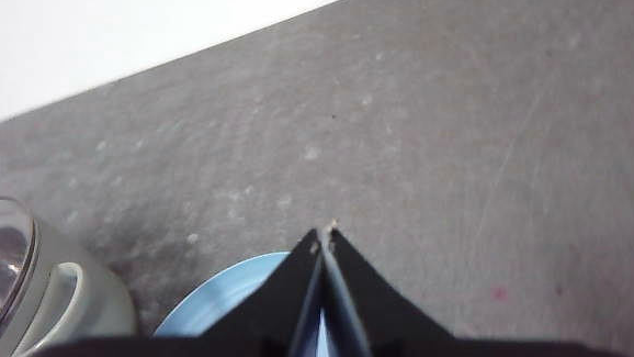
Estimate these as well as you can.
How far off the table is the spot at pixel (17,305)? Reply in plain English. The spot at pixel (17,305) is 13.3 centimetres above the table.
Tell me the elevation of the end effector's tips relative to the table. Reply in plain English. The tool tip's height over the table is 21.5 centimetres.
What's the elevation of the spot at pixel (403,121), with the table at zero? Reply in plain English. The spot at pixel (403,121) is 0.0 centimetres above the table.
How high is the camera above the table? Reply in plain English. The camera is 31.4 centimetres above the table.
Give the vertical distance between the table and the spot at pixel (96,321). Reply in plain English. Relative to the table, the height of the spot at pixel (96,321) is 7.8 centimetres.
